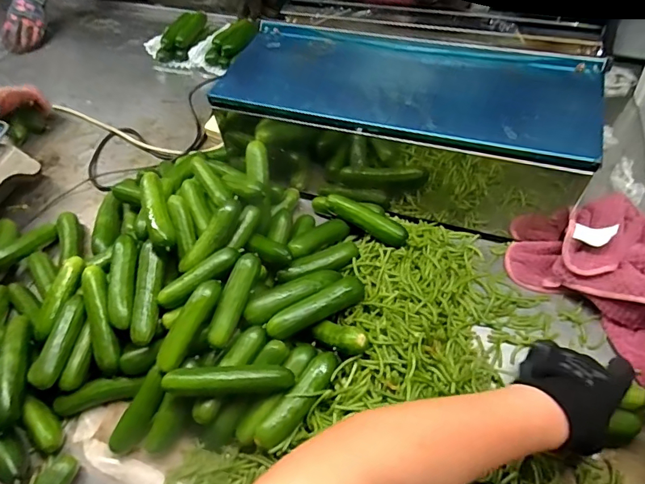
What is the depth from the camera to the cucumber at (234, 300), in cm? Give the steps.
Opposite edges: (252, 253), (212, 347)
Actual span across the view ≈ 11.9 cm
Apparent span = √((252 - 212)² + (347 - 253)²) = 102 px
Focal length ≈ 450 px
Depth = focal length × actual span / apparent span = 450 × 11.9 / 102 = 52.5 cm
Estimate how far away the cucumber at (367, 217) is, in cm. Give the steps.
Opposite edges: (328, 195), (406, 242)
Actual span across the view ≈ 12.7 cm
Apparent span = √((406 - 328)² + (242 - 195)²) = 91 px
Depth = focal length × actual span / apparent span = 450 × 12.7 / 91 = 62.8 cm
